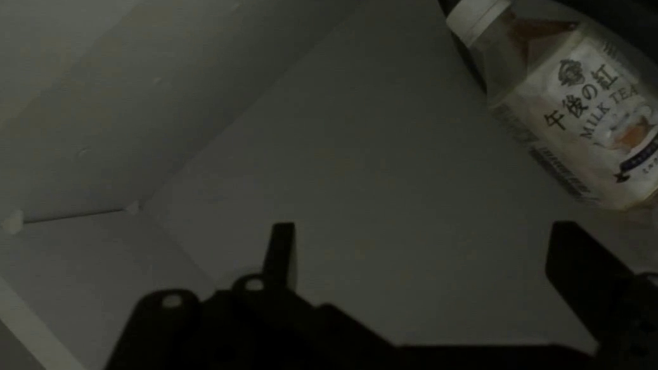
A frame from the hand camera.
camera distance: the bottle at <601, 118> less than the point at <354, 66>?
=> Yes
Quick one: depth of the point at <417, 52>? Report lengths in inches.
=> Depth: 17.6 in.
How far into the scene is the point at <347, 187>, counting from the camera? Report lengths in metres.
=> Maybe 0.457 m.
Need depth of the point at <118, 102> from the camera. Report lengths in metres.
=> Around 0.265 m.
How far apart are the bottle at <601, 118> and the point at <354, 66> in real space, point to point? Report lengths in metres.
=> It comes to 0.264 m.
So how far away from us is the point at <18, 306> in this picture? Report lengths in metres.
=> Looks like 0.257 m.
